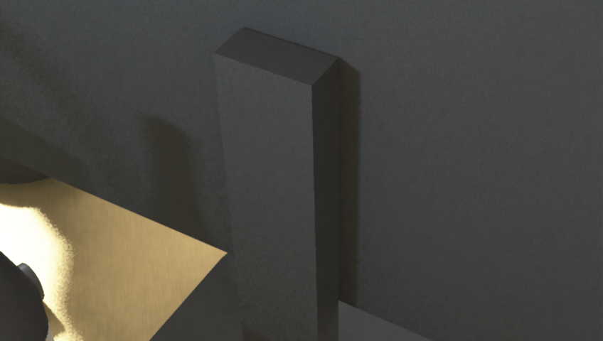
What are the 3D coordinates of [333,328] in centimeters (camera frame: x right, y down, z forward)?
(1.9, 9.6, 59.8)

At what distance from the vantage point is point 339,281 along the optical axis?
580 mm

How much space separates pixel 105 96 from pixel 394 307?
0.694 ft

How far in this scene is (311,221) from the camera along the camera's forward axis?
1.693ft

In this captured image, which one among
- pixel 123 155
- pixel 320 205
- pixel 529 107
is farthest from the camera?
pixel 123 155

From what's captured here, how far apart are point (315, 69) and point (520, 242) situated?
0.132 metres

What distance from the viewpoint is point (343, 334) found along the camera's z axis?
68.8cm

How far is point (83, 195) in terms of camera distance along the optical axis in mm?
816

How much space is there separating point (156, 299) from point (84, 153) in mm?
143

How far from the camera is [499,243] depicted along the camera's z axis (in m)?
0.492

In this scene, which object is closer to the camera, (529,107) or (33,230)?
(529,107)

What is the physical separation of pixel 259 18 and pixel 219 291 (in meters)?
0.289

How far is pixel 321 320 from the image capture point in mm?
574

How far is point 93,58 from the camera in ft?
1.886

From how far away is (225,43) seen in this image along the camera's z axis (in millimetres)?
483

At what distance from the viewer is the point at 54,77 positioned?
1.993 feet

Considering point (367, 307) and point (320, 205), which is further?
point (367, 307)

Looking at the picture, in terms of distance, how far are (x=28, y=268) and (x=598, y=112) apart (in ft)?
1.468

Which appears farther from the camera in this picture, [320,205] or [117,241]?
[117,241]

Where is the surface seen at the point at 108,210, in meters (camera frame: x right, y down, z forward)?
(-0.156, 0.033, 0.802)

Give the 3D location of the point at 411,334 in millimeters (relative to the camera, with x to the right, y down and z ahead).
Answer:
(76, 114, 687)

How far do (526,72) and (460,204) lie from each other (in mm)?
92

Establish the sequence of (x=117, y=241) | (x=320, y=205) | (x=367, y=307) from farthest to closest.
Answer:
(x=117, y=241) → (x=367, y=307) → (x=320, y=205)
